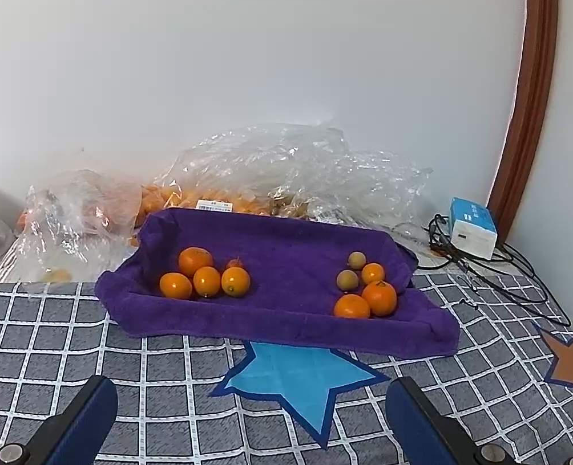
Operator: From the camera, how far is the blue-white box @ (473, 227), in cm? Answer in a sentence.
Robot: The range from the camera to the blue-white box @ (473, 227) is 56.1 centimetres.
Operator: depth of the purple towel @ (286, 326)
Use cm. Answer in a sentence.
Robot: The depth of the purple towel @ (286, 326) is 32.8 centimetres.
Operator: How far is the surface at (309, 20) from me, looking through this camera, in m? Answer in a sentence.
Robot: The depth of the surface at (309, 20) is 0.493 metres.
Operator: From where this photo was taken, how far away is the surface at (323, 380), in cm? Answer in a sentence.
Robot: Seen from the camera, the surface at (323, 380) lies at a depth of 30.3 centimetres.
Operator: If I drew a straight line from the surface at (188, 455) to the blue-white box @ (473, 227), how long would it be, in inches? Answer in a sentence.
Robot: The 3D distance between the surface at (188, 455) and the blue-white box @ (473, 227) comes to 22.1 inches.
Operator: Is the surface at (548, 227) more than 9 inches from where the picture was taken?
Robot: Yes.
